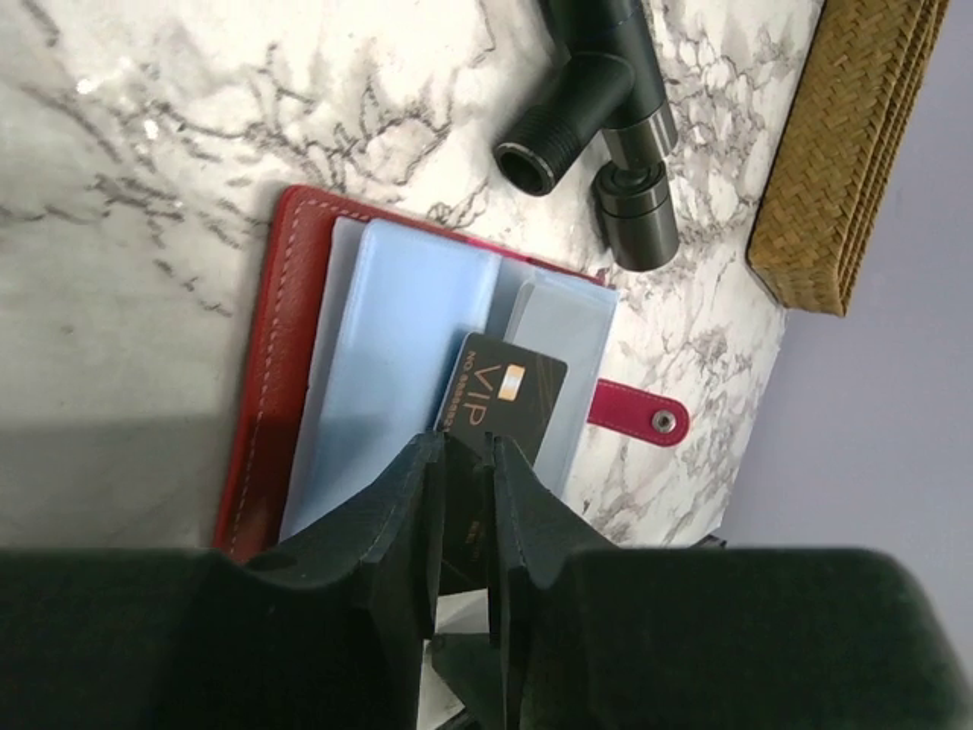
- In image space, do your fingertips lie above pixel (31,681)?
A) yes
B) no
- A
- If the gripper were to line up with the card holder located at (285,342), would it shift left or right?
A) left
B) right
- A
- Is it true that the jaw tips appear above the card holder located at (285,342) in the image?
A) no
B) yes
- A
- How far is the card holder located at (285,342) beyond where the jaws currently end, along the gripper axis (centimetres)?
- 0.5 cm
